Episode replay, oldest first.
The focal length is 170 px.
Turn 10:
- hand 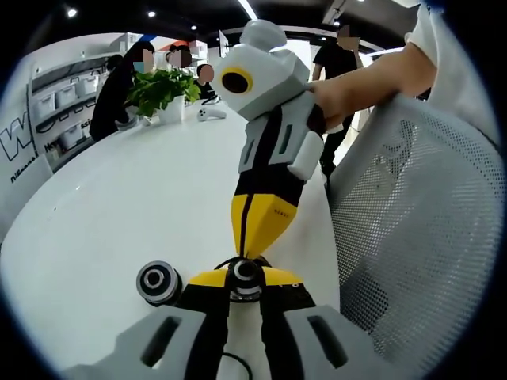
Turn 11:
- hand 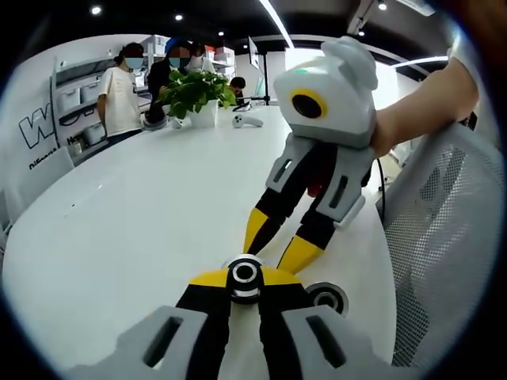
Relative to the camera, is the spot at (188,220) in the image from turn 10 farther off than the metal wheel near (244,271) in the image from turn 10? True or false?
true

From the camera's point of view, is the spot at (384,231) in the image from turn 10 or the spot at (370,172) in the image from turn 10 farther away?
The spot at (370,172) in the image from turn 10.

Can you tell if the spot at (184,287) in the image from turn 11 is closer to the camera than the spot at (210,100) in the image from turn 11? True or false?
true

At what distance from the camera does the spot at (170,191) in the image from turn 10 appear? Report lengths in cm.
That's 24.6 cm.

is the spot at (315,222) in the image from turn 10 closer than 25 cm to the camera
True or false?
true

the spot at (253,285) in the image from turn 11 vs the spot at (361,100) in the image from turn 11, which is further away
The spot at (253,285) in the image from turn 11, I'd say.

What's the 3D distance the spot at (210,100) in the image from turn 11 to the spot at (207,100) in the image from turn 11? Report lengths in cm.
Approximately 1.3 cm.

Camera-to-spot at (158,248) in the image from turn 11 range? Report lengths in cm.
Looks like 16.3 cm.

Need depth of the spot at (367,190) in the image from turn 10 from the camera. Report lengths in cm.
The spot at (367,190) in the image from turn 10 sits about 18.2 cm away.

